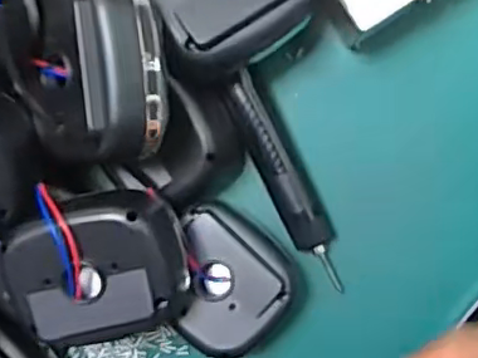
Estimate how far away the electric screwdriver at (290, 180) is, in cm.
56.3
